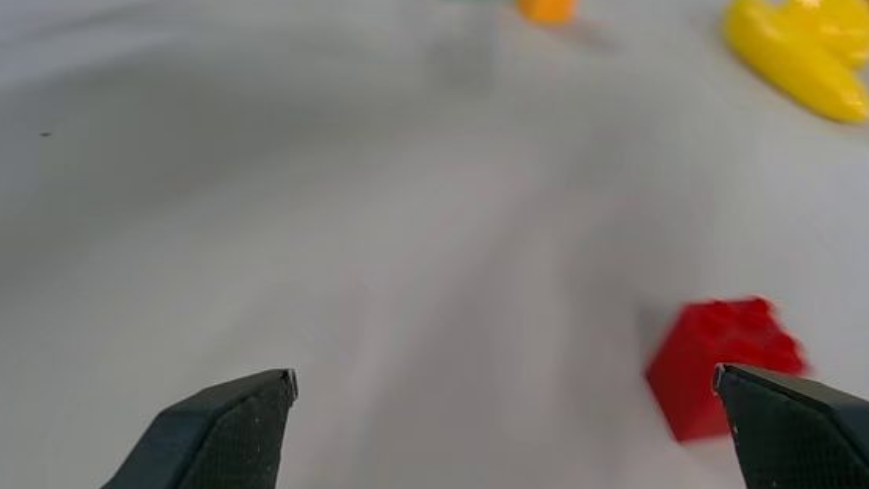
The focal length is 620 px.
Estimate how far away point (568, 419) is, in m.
0.20
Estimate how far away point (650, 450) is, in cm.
20.2
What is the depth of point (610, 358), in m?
0.23
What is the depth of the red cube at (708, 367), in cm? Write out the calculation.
True span ≈ 4.6 cm
Edge pixels: (661, 405), (774, 316)
Span in the image = √((774 - 661)² + (405 - 316)²) = 144 px
Distance from the camera = focal length · true span / span in the image = 620 · 4.6 / 144 = 19.8 cm
